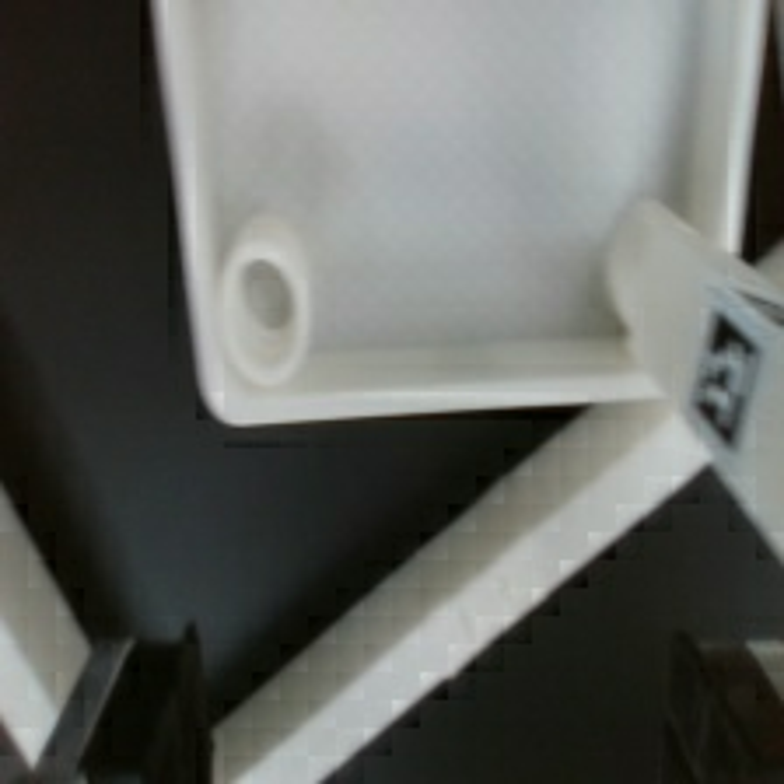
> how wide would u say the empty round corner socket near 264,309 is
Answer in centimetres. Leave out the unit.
3
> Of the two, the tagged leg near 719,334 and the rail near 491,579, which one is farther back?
rail
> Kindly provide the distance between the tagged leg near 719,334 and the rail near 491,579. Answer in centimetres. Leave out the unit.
11
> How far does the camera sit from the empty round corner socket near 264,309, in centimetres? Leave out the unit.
23
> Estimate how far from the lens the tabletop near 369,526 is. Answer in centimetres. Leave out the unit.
27
